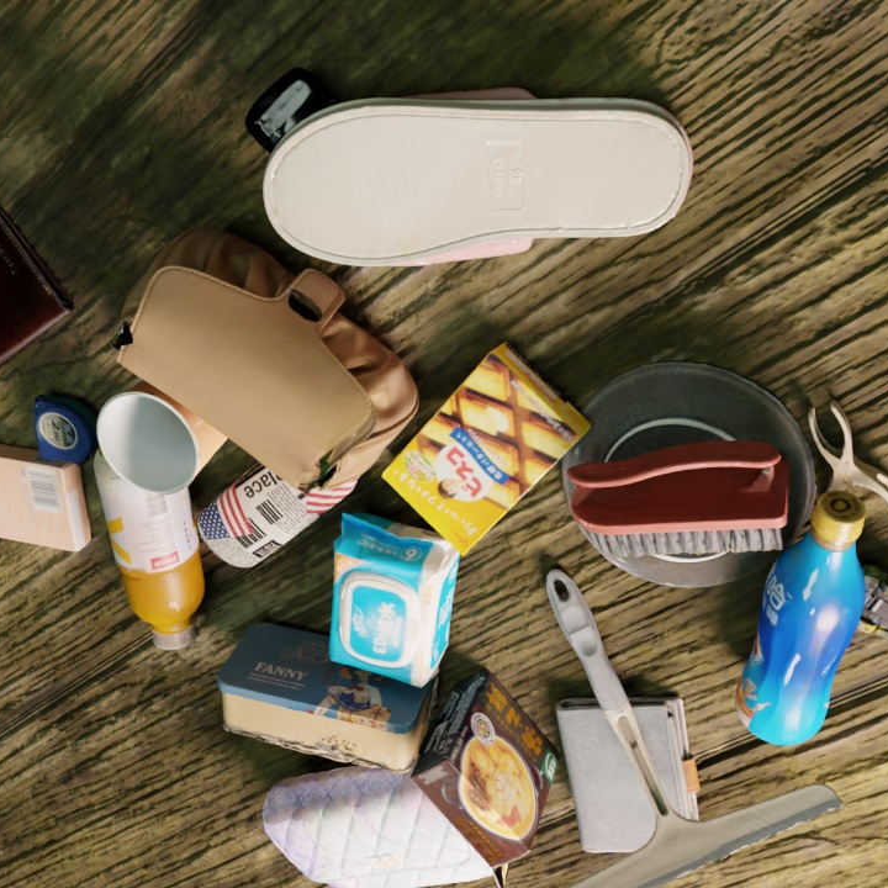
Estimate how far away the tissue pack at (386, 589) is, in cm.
88.8
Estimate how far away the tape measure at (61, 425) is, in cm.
92.9
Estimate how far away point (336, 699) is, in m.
0.906
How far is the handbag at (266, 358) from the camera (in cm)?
77.0
